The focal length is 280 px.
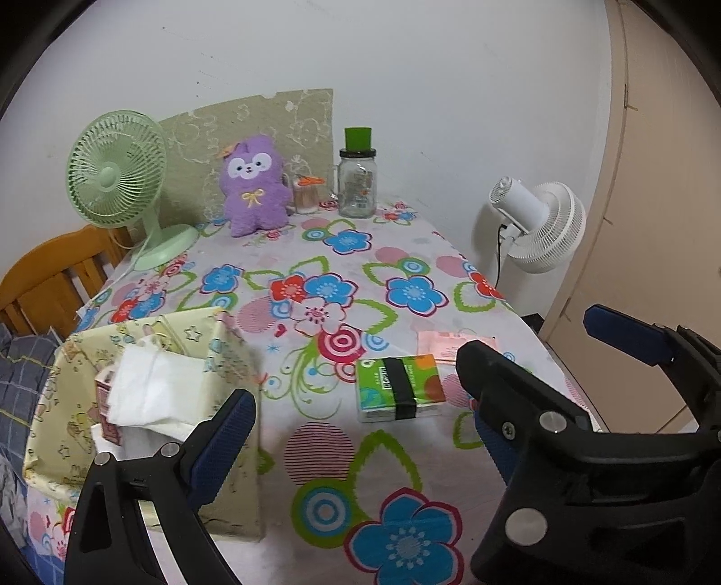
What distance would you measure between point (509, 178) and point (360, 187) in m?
0.397

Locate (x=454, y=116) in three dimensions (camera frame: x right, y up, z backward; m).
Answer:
(0.237, 0.514, -0.555)

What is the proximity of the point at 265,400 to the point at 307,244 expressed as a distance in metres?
0.297

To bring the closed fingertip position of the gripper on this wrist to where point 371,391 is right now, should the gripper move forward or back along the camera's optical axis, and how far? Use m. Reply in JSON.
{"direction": "forward", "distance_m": 0.089}

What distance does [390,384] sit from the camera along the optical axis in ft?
0.736

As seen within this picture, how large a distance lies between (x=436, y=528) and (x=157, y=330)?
10.34 inches

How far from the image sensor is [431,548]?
0.463 feet

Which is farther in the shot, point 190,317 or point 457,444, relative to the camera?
point 457,444

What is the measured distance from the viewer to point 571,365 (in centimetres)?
107.9

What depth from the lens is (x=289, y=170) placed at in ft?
1.856

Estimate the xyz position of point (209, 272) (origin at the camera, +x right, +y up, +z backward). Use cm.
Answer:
(-25.1, 6.8, -39.9)

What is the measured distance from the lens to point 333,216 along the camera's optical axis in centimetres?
54.9

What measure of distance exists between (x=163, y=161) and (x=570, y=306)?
1510 millimetres

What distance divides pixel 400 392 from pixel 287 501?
0.127 metres

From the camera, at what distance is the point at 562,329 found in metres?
1.112

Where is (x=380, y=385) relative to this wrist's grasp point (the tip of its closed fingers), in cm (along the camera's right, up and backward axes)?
(1.4, -2.4, -9.4)

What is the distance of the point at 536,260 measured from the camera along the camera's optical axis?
60.8cm

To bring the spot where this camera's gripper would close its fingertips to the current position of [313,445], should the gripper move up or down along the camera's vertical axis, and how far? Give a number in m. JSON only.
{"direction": "down", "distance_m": 0.072}

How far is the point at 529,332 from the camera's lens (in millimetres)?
304

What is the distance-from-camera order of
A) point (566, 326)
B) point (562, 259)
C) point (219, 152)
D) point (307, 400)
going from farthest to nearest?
1. point (566, 326)
2. point (562, 259)
3. point (219, 152)
4. point (307, 400)

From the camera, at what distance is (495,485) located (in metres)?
0.174

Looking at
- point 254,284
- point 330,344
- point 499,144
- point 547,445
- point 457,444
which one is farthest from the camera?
point 499,144

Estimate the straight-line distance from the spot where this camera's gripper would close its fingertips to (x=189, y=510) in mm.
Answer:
96

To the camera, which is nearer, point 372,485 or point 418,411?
point 372,485

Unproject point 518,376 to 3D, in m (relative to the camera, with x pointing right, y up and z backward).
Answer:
(0.041, -0.016, -0.063)

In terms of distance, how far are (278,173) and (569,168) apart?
99.8cm

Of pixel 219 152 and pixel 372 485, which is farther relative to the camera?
pixel 219 152
